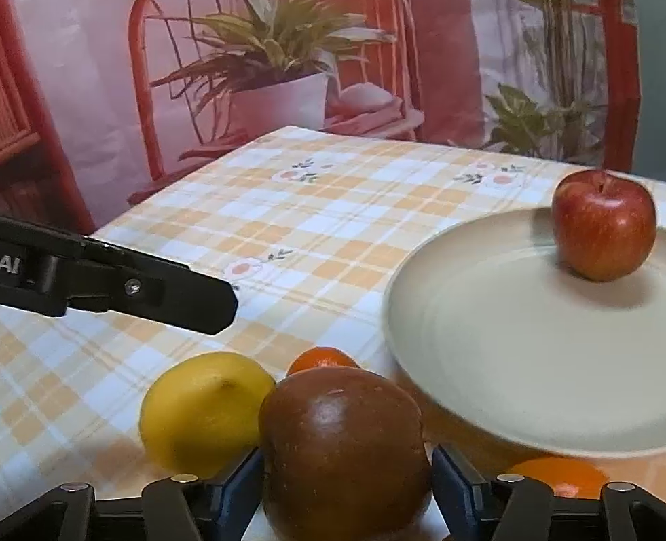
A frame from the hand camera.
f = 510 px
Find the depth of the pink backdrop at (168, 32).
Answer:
The depth is 614mm.
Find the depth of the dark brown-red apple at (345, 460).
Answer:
The depth is 119mm.
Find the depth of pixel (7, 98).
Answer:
The depth is 568mm.
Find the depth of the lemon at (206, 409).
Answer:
The depth is 181mm.
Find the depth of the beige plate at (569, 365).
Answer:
The depth is 221mm.
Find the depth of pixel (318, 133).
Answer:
The depth is 637mm.
